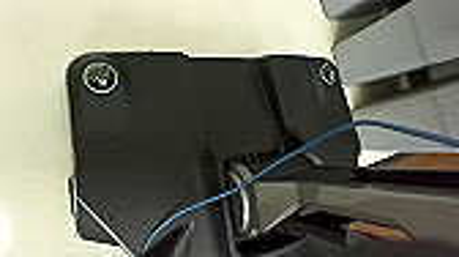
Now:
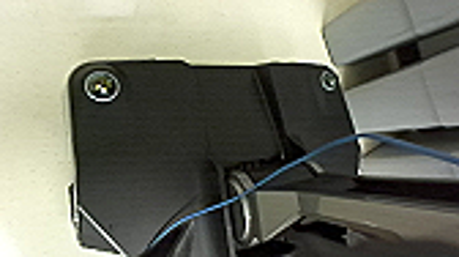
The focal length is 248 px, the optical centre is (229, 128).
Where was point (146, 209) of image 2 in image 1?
[145, 201]
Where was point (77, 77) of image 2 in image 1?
[75, 69]
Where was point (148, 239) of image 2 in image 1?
[148, 230]
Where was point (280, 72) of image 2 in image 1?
[279, 64]
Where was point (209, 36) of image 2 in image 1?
[208, 29]
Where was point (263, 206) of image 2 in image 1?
[262, 197]
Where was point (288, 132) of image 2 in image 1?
[287, 125]
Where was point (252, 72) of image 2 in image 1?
[252, 66]
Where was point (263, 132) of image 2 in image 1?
[263, 125]
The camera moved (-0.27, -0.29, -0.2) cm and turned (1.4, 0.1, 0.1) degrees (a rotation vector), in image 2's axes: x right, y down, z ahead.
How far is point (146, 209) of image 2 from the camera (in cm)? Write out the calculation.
Same point in image 1: (145, 201)
Lens distortion: small
Corrected for the turn = (145, 201) rotated by (-1.4, -0.1, -0.1) degrees = (144, 208)
Parallax in x = 144 - 146 = -2 px, too small to triangulate
Depth ~ 41.5 cm
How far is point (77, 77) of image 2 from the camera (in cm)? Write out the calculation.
Same point in image 1: (75, 69)
Lens distortion: small
Corrected for the turn = (75, 69) rotated by (-1.4, -0.1, -0.1) degrees = (75, 76)
Parallax in x = 75 - 77 = -2 px, too small to triangulate
Depth ~ 41.5 cm
